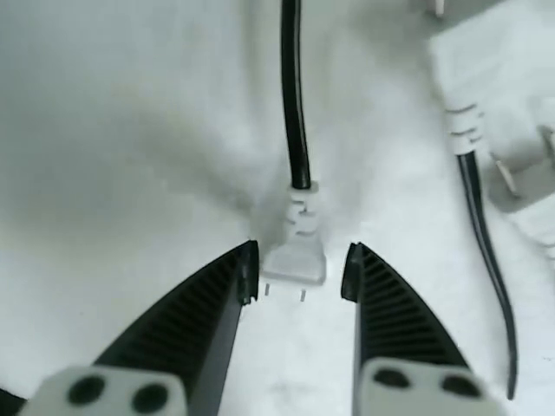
real distance the surface at (515, 46) to the white two-prong plug near (295, 257)	3.2 in.
farther of the white two-prong plug near (295, 257) and the surface at (118, 64)	The white two-prong plug near (295, 257).
the surface at (168, 367) z distance from camera	3.2 in.
the surface at (189, 88) z distance from camera	4.0 in.
camera range to the surface at (118, 223)	5.0 in.
sensor-to-surface at (488, 68) distance	3.7 in.
lens-to-surface at (373, 224) distance	4.9 in.
